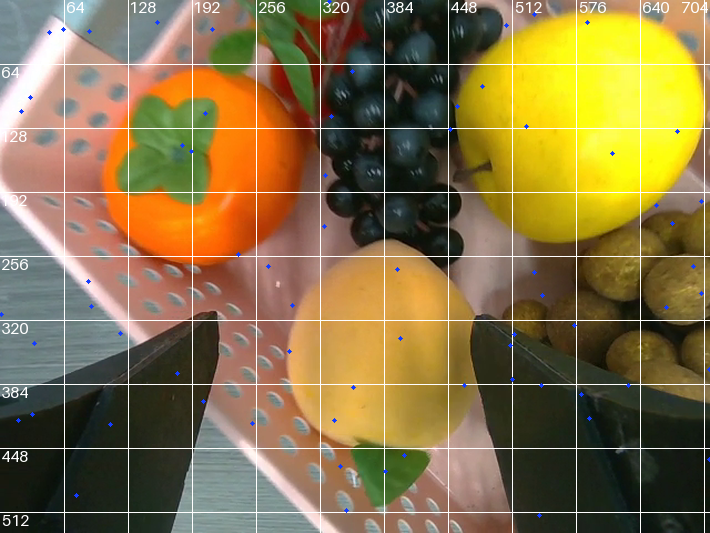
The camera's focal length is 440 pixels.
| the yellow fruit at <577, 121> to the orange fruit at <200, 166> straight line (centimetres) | 13.3 |
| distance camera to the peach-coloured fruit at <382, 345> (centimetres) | 14.7 |
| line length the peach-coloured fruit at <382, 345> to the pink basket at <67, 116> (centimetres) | 14.4 |
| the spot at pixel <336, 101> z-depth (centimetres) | 17.4 |
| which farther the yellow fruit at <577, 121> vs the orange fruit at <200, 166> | orange fruit |
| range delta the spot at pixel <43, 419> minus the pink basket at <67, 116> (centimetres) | -9.5 |
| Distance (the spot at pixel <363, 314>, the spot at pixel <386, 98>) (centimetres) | 8.6 |
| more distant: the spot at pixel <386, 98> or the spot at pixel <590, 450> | spot at pixel <386, 98> |
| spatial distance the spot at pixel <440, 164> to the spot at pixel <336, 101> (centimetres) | 6.0 |
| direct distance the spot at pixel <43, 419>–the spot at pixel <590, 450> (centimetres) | 9.0 |
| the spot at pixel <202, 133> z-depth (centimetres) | 16.6 |
